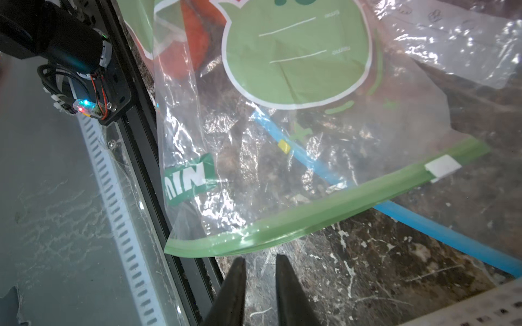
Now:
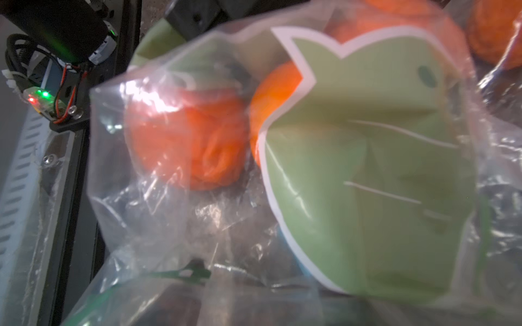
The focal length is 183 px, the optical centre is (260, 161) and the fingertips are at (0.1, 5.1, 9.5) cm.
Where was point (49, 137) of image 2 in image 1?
[103, 131]
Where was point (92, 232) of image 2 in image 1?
[158, 172]
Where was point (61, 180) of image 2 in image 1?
[125, 153]
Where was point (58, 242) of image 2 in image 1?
[141, 184]
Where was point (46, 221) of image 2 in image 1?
[130, 177]
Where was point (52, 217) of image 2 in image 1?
[132, 173]
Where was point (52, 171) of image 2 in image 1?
[117, 150]
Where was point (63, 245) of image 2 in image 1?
[146, 185]
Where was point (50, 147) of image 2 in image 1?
[107, 137]
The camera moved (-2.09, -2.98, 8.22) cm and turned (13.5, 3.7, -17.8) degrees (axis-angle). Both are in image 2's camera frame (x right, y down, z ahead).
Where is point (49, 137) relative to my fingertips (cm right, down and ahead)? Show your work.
Match in image 1: (103, 131)
Lens distortion: small
Without the rotation = (103, 131) rotated by (-13.5, -3.7, 17.8) degrees = (99, 124)
Parallax in x = 99 - 49 = 50 px
Pixels from centre = 99 - 260 = -161 px
Depth = (focal length × move right - pixels from centre × move ahead) / parallax = (183 × (-2.09) - (-161) × 8.22) / 50 = (-382.47 - (-1323.42)) / 50 = 940.95 / 50 = 18.8 cm
Right of the camera ≈ -21.7 cm
Down from the camera ≈ -2.3 cm
From the fingertips = (right, down, depth) - fingertips = (-21.7, -2.3, 18.8) - (0.1, 5.1, 9.5) = (-21.8, -7.4, 9.3) cm
Is that point where the fingertips would close? no
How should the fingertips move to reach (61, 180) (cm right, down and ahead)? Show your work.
Match in image 1: (125, 153)
Lens distortion: small
Without the rotation = (125, 153) rotated by (-13.5, -3.7, 17.8) degrees = (110, 152)
Parallax in x = 110 - 61 = 49 px
Pixels from centre = 110 - 260 = -150 px
Depth = (focal length × move right - pixels from centre × move ahead) / parallax = (183 × (-2.09) - (-150) × 8.22) / 49 = (-382.47 - (-1233)) / 49 = 850.53 / 49 = 17.4 cm
Right of the camera = (x - centre x) × depth / focal length = (61 - 260) × 17.4 / 183 = -18.9 cm
Down from the camera = (y - centre y) × depth / focal length = (180 - 161) × 17.4 / 183 = 1.8 cm
From the fingertips = (right, down, depth) - fingertips = (-18.9, 1.8, 17.4) - (0.1, 5.1, 9.5) = (-19.0, -3.3, 7.9) cm
Is that point where the fingertips would close? no
